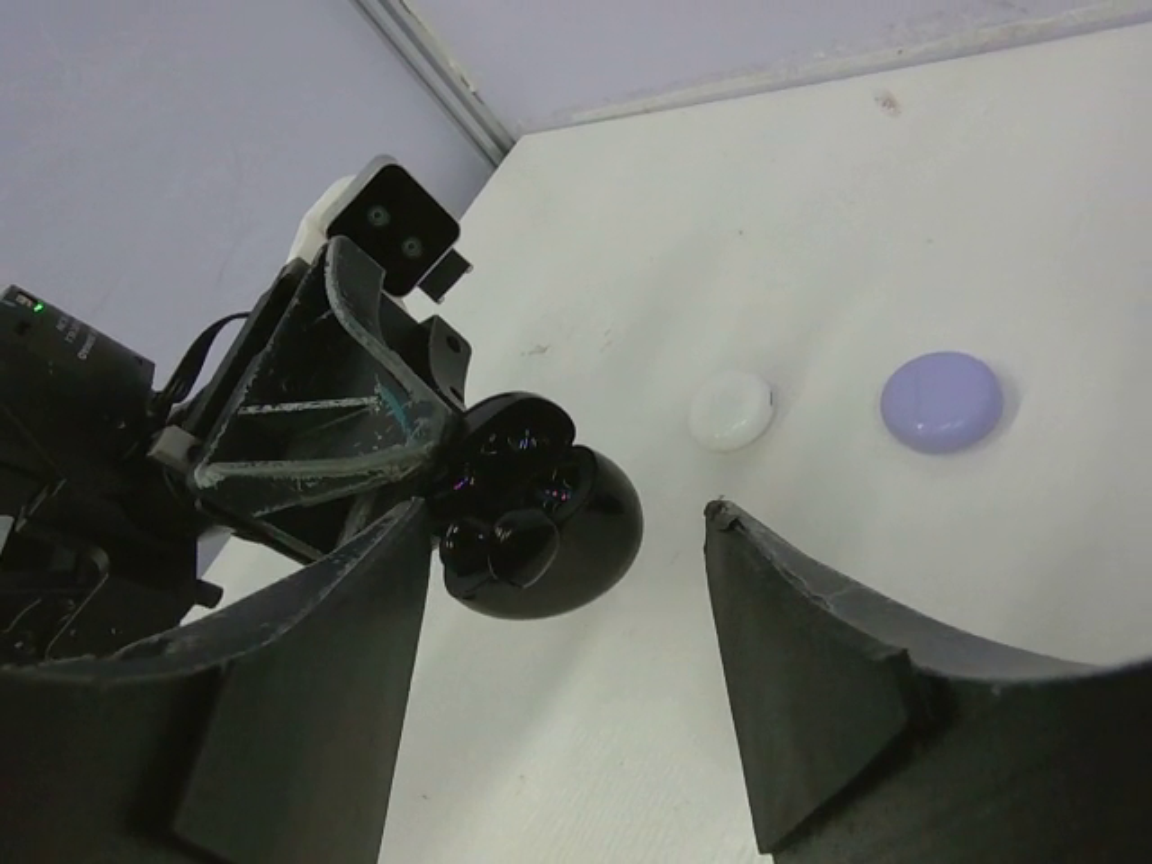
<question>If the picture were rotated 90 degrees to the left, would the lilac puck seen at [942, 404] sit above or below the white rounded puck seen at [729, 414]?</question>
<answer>above</answer>
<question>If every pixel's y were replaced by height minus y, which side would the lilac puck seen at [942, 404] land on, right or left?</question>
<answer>right</answer>
